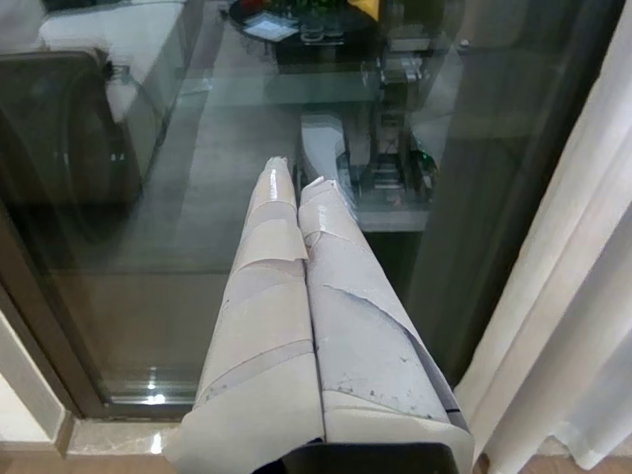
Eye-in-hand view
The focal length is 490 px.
Depth of the spot at <89, 45> from the viewer, in cm?
Answer:
The camera is 61.5 cm from the spot at <89, 45>.
Would you say the spot at <459, 189> is behind the spot at <565, 393>, depth-wise, from the camera's view?
Answer:
no
How far from the camera would you say the spot at <511, 455> is, in cm?
Answer:
It's roughly 113.8 cm from the lens.
What's the as-the-crow-flies distance from the spot at <185, 365> to the spot at <548, 114>, in cm?
Answer:
My estimate is 92.2 cm.
Is the spot at <185, 365> located more distant from the camera compared to the spot at <548, 114>?
Answer:
yes
What depth does the camera see the spot at <558, 30> at, in cm?
Answer:
Approximately 62.5 cm.
